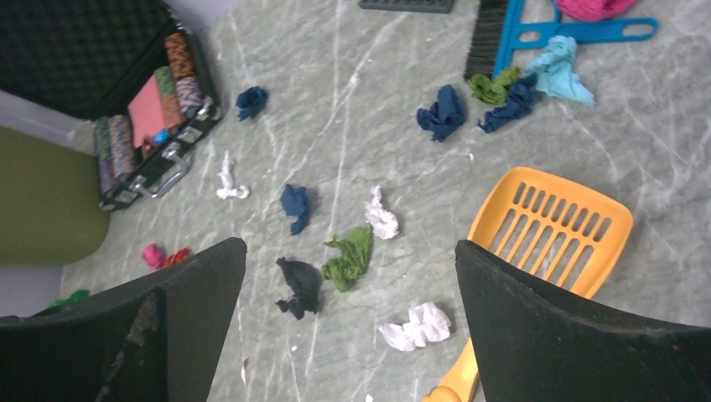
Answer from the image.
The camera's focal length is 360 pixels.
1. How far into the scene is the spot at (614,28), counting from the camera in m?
0.317
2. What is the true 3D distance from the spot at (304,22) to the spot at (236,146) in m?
0.209
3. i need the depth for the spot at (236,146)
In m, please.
0.546
